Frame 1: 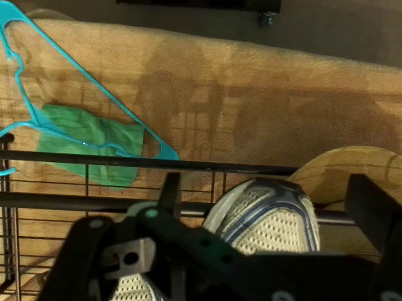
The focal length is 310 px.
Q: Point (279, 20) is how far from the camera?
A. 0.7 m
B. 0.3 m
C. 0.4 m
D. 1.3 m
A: D
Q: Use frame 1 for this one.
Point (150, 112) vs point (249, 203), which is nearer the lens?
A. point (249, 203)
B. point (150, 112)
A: A
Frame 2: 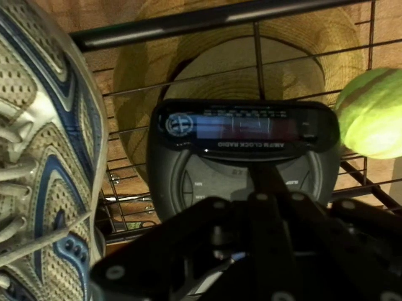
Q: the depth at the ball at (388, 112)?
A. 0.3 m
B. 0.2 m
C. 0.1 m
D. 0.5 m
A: B
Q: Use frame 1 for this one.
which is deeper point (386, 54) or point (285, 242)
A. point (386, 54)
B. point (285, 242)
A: A
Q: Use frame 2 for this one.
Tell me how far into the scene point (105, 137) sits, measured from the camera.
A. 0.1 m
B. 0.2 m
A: B
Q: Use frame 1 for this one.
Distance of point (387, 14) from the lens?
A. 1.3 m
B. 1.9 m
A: A
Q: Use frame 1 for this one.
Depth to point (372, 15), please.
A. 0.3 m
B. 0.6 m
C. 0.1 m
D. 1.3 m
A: D
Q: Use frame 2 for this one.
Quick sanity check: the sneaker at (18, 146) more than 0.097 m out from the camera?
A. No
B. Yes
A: B
